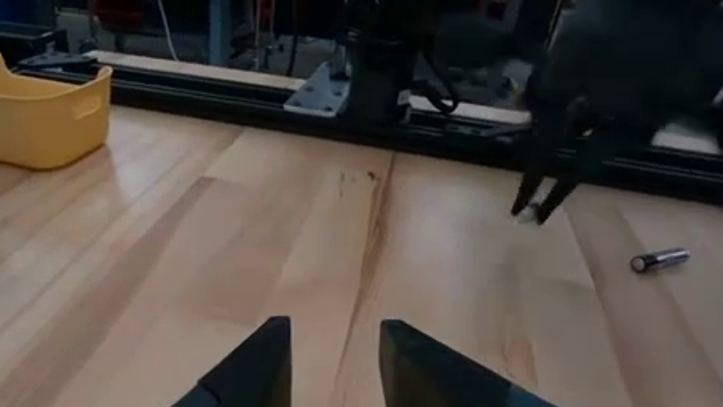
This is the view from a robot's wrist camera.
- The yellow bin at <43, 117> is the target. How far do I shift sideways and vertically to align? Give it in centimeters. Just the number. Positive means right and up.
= [-18.4, +1.9]
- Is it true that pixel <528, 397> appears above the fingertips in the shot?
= no
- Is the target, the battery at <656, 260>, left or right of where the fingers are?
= right
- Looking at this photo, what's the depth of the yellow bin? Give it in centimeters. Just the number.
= 36.7
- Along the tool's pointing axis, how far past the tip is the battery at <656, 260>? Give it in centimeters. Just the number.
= 21.3
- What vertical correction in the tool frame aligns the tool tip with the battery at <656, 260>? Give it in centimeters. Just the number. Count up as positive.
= -6.4
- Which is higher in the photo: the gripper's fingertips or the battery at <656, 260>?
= the battery at <656, 260>
